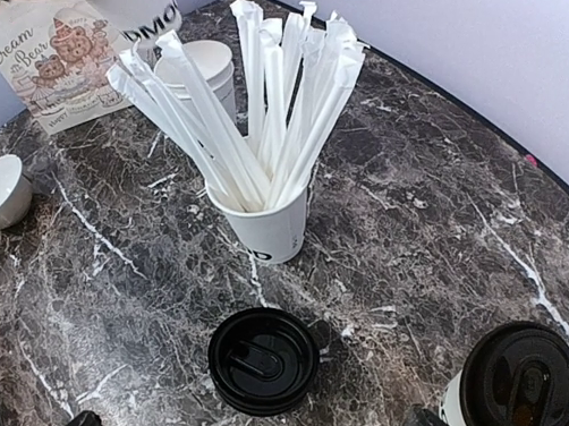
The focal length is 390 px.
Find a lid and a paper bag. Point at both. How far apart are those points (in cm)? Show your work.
Lid: pixel (262, 351), depth ≈ 32.1 cm
Paper bag: pixel (53, 47), depth ≈ 46.0 cm
Offset in the image plane ≈ 47.4 cm
Depth offset = 46.0 − 32.1 = 13.9 cm
Total distance = √(offset in the image plane² + depth offset²) = √(47.4² + 13.9²) = 49.4 cm
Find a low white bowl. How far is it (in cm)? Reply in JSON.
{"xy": [10, 194], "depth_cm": 44.6}
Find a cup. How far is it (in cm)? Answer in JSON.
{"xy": [272, 233], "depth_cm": 32.9}
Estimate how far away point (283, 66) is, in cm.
25.0
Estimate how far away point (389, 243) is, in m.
0.38
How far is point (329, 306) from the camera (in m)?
0.36
